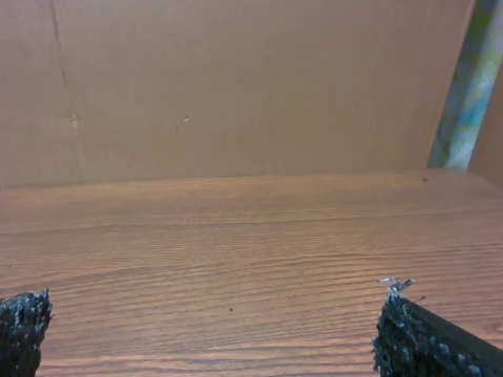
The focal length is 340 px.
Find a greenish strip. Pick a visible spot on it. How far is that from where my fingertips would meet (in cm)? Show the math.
Where the fingertips would meet: at (215, 311), depth ≈ 9.5 cm
Greenish strip: at (474, 72), depth ≈ 60.5 cm
Ahead = object depth - fingertip depth = 60.5 - 9.5 = 51.0 cm
Right of the fingertips ≈ 46.5 cm
Down from the fingertips ≈ -24.0 cm
Total distance = √(ahead² + right² + down²) = √(51.0² + 46.5² + (-24.0)²) = 73.1 cm
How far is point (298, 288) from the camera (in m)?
0.364
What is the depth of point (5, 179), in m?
0.611
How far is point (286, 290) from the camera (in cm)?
36.1
